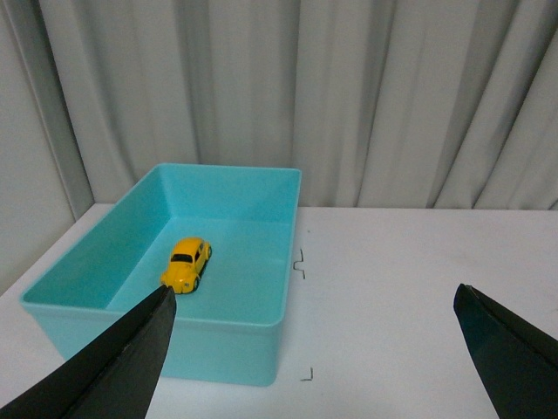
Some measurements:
From the lens, point 307,353 is about 37.8 centimetres away.
A straight line from point 307,353 to point 434,40 would be 41.2 centimetres long.
Of point 410,195 and point 402,81, the one in front from the camera's view is point 402,81.
Point 434,40 has a depth from the camera of 43.9 centimetres.
Looking at point 57,206 and point 438,20, the one further back is point 57,206.
Straight-line distance, point 438,20 to point 410,195: 25.5 centimetres.
